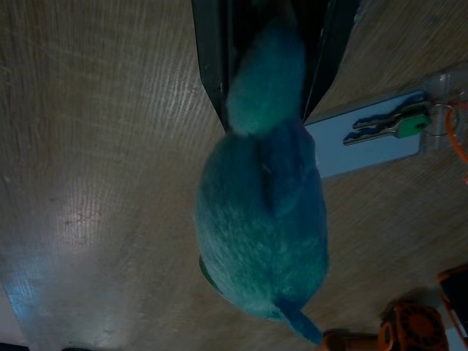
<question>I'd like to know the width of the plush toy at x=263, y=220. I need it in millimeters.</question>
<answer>Best guess: 33 millimeters.</answer>
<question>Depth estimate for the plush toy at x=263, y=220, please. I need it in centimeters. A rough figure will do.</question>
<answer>The camera is 7 centimeters from the plush toy at x=263, y=220.</answer>
